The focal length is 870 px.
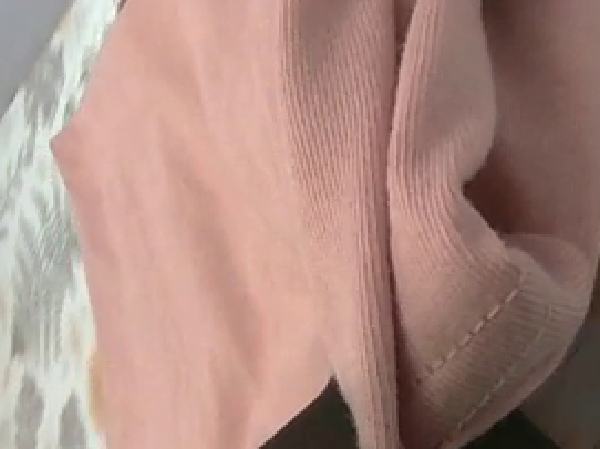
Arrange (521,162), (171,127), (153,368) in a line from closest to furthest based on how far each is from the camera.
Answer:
1. (521,162)
2. (171,127)
3. (153,368)

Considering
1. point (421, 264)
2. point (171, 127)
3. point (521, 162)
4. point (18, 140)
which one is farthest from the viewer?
point (18, 140)

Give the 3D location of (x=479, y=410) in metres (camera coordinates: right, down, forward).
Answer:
(0.020, 0.020, 0.093)

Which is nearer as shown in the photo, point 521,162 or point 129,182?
point 521,162

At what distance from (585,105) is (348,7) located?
3.6cm

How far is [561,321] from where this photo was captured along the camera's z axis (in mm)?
95

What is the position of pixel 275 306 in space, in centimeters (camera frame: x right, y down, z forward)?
(-0.6, 2.0, 22.0)

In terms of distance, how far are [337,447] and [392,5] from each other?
0.058 m

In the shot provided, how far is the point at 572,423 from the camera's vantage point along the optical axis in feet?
0.502

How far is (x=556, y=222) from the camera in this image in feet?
0.369

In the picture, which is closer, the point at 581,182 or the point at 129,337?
the point at 581,182

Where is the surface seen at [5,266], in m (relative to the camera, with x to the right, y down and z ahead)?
(-0.176, 0.026, 0.555)

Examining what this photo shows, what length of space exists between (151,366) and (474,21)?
213 millimetres

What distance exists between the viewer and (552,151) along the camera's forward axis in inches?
4.56

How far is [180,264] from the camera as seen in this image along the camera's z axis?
26.8 centimetres

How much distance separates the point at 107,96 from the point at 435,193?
0.803 feet

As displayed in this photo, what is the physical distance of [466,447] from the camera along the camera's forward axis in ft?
0.293

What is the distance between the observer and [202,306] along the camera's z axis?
0.254 m

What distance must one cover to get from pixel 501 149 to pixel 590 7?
0.089 feet

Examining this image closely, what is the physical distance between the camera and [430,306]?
0.093 meters

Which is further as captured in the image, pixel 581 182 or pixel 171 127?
pixel 171 127

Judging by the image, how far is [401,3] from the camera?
4.51 inches

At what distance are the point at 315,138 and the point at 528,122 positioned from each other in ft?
0.103
